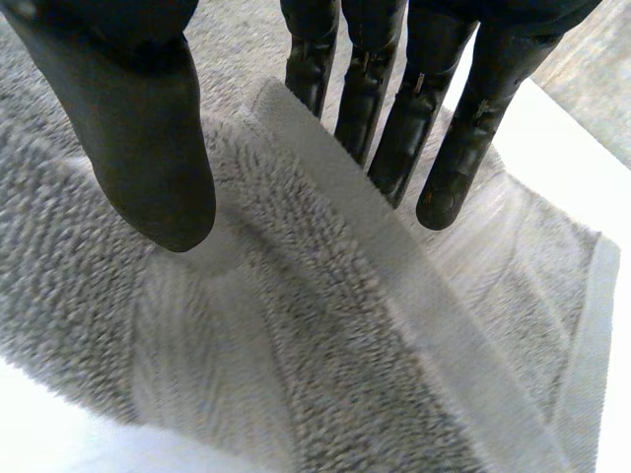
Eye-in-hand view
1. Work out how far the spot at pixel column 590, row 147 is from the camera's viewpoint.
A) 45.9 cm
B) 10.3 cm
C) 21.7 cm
A
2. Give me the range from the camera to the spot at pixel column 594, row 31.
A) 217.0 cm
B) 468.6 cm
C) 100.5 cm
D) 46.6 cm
D
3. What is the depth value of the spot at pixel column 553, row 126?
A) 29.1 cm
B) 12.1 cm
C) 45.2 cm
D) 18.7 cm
C
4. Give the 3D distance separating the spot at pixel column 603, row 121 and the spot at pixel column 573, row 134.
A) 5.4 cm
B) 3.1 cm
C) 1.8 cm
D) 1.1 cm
A
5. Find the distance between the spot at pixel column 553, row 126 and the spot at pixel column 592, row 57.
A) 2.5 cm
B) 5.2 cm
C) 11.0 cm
C
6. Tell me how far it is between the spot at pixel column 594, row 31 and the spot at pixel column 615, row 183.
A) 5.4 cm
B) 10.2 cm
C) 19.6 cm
C
